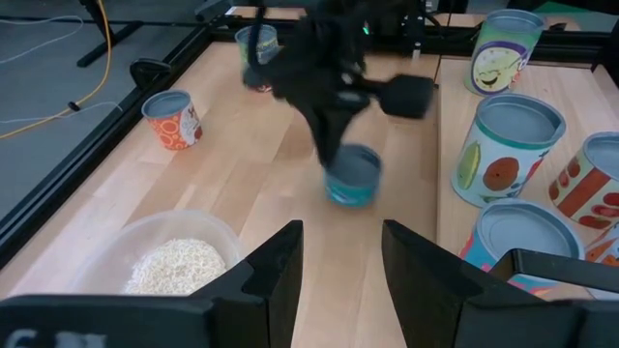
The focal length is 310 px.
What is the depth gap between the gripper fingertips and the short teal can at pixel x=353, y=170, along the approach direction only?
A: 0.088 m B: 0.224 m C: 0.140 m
B
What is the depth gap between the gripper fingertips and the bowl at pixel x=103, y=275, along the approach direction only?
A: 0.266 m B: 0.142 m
B
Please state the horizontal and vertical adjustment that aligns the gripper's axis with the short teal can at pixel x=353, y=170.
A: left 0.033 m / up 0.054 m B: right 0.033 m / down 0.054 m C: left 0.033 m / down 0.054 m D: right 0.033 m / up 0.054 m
B
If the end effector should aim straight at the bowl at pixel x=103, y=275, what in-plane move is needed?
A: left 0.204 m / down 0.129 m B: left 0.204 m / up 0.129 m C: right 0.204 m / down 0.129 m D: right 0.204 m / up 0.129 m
A
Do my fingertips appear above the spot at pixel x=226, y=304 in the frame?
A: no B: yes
B
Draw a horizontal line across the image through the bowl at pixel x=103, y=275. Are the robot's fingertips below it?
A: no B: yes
A
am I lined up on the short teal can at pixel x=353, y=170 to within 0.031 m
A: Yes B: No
B
